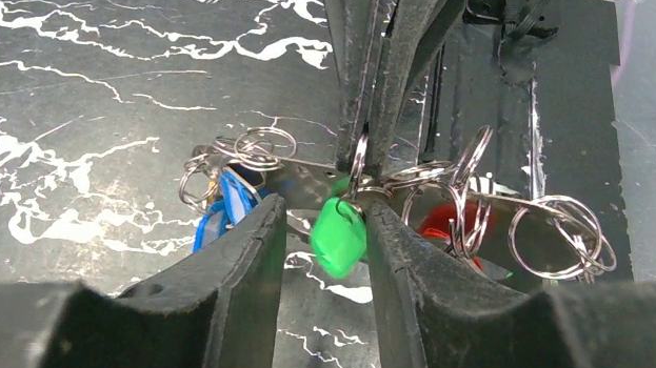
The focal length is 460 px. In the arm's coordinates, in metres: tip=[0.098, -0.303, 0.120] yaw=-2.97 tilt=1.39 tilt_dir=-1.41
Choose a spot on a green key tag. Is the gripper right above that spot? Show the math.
Green key tag: pixel (338, 239)
Going straight down, the gripper lands at: (313, 281)
Error right in the picture ≈ 0.003 m
Error up in the picture ≈ -0.016 m, after correcting for the viewing angle (in raw pixels, the point is above the landing spot)
Picture right, in the arm's axes = (cos(yaw), sin(yaw)) = (cos(-2.97), sin(-2.97)) = (-0.985, -0.171)
Picture up, in the arm's axes = (-sin(yaw), cos(yaw)) = (0.171, -0.985)
Move = error right × picture right + error up × picture up = 0.003 × (-0.985, -0.171) + (-0.016) × (0.171, -0.985) = (-0.006, 0.015) m
New position = tip + move = (0.098, -0.303) + (-0.006, 0.015) = (0.092, -0.288) m
Distance to move = √((-0.006)² + 0.015²) = 0.016 m
Lined up (within 0.02 m)? 0.016 < 0.02, so yes
